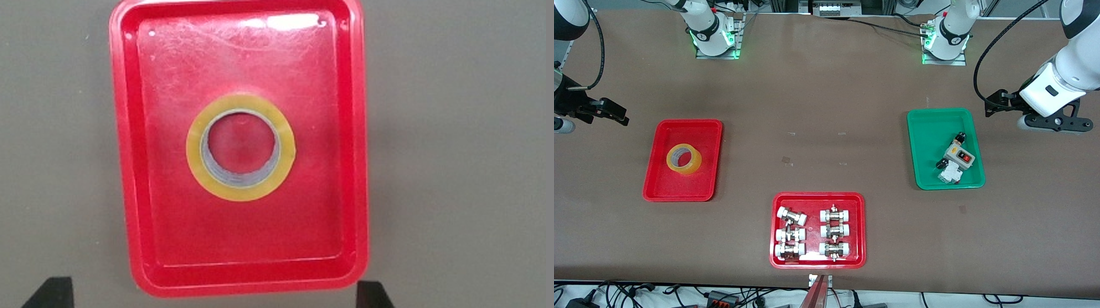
Measured at the fingertips, my distance to the red tray at 129,190 is 37.6 centimeters.
